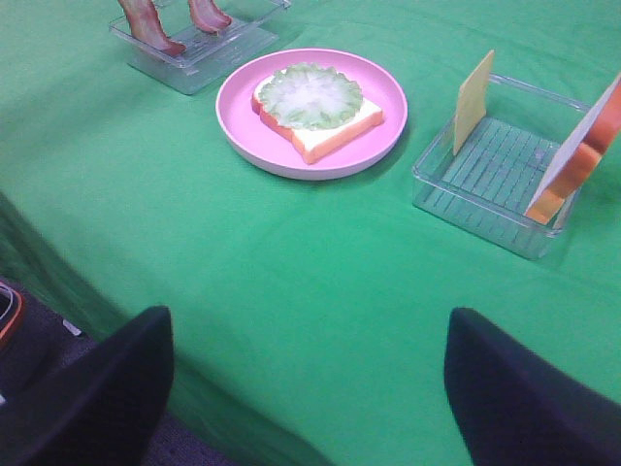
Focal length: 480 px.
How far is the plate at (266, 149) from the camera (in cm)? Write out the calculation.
Physical span ~ 20.0 cm
Edge pixels: (216, 114), (407, 114)
Span in the image = 407 - 216 = 191 px
Distance from the camera = focal length * physical span / span in the image = 480 * 20.0 / 191 = 50.3 cm
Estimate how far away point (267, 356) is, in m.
0.362
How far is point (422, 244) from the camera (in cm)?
43.3
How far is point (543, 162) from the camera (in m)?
0.506
